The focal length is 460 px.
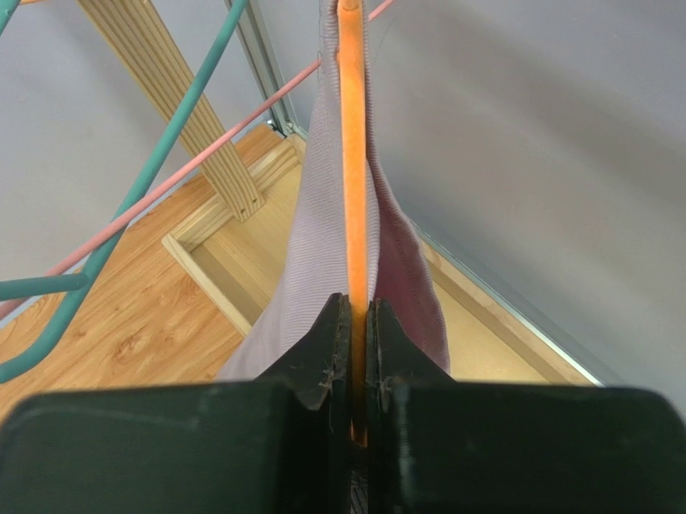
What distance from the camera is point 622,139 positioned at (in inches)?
11.58

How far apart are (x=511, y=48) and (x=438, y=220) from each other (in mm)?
281

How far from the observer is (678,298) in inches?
13.95

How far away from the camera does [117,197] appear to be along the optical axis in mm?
654

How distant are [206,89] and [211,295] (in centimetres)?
28.6

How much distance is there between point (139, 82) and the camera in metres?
0.419

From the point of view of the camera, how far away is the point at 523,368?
539mm

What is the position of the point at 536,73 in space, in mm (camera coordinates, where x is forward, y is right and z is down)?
(313, 135, -128)

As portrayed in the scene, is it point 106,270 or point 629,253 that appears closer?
point 629,253

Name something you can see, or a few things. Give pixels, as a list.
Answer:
- pink hanger [161,188]
- orange hanger [351,161]

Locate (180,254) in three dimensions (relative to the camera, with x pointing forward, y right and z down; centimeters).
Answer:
(60.1, -20.8, -0.3)

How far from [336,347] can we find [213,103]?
63.5 centimetres

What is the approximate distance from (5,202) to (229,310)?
0.939 ft

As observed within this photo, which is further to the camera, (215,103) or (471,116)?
(215,103)

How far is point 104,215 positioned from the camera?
0.661 m

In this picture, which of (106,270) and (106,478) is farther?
(106,270)

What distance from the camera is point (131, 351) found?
2.016 feet

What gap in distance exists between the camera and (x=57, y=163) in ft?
1.842
